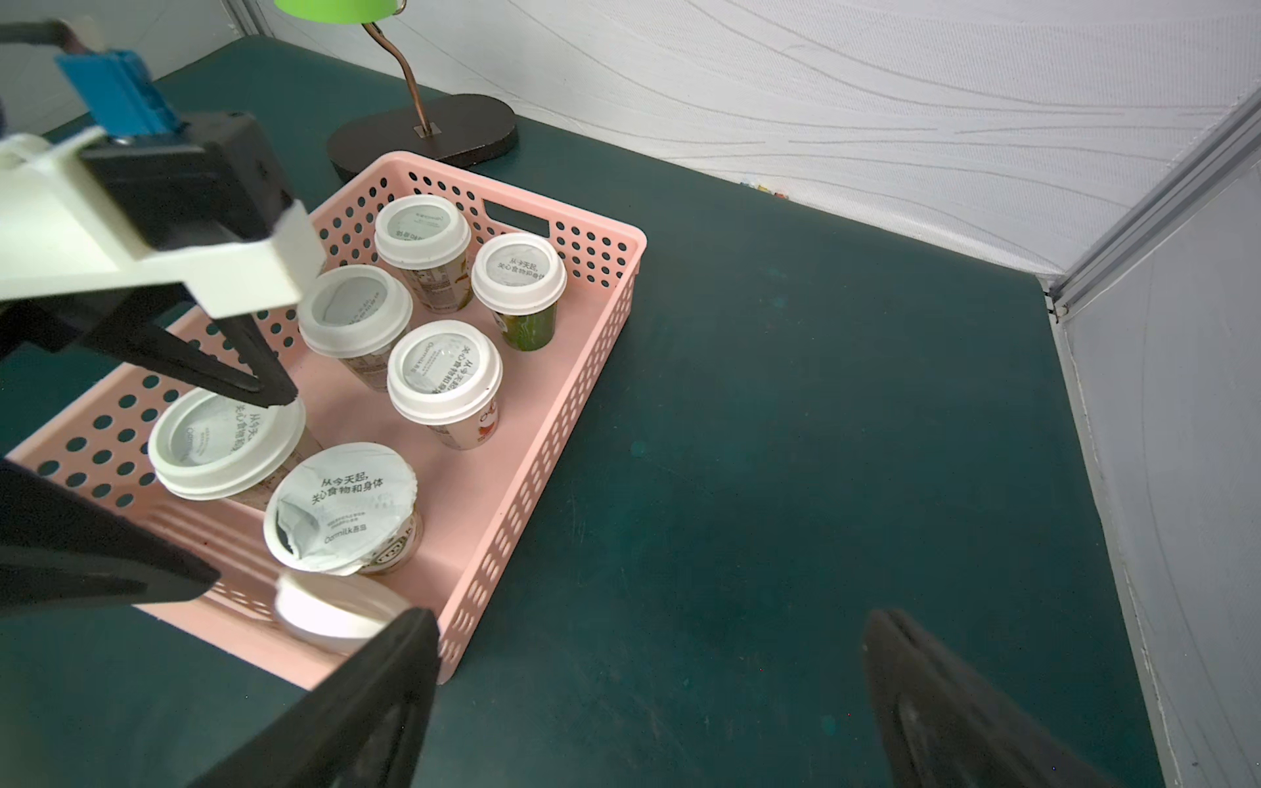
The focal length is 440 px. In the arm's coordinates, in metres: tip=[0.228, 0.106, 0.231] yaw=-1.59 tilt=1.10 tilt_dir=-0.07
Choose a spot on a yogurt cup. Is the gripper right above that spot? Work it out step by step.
Yogurt cup: at (444, 362)
Spot straight below the gripper: (610, 697)
Error right in the picture ≈ -0.126 m
Error up in the picture ≈ 0.173 m
Picture right, in the arm's axes = (cos(yaw), sin(yaw)) = (cos(-1.59), sin(-1.59)) = (-0.019, -1.000)
Picture up, in the arm's axes = (-sin(yaw), cos(yaw)) = (1.000, -0.019)
Move = error right * picture right + error up * picture up = -0.126 * (-0.019, -1.000) + 0.173 * (1.000, -0.019) = (0.175, 0.123) m
Target = tip + move = (0.228, 0.106) + (0.175, 0.123) = (0.403, 0.229) m
Length of the move = sqrt(0.175^2 + 0.123^2) = 0.214 m
Lined up (within 0.02 m)? 0.214 >= 0.02, so no
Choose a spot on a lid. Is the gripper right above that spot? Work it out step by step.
Lid: at (221, 441)
Spot straight below the gripper: (610, 697)
Error right in the picture ≈ -0.237 m
Error up in the picture ≈ 0.109 m
Picture right, in the arm's axes = (cos(yaw), sin(yaw)) = (cos(-1.59), sin(-1.59)) = (-0.019, -1.000)
Picture up, in the arm's axes = (-sin(yaw), cos(yaw)) = (1.000, -0.019)
Move = error right * picture right + error up * picture up = -0.237 * (-0.019, -1.000) + 0.109 * (1.000, -0.019) = (0.114, 0.235) m
Target = tip + move = (0.228, 0.106) + (0.114, 0.235) = (0.342, 0.341) m
Length of the move = sqrt(0.114^2 + 0.235^2) = 0.261 m
Lined up (within 0.02 m)? 0.261 >= 0.02, so no
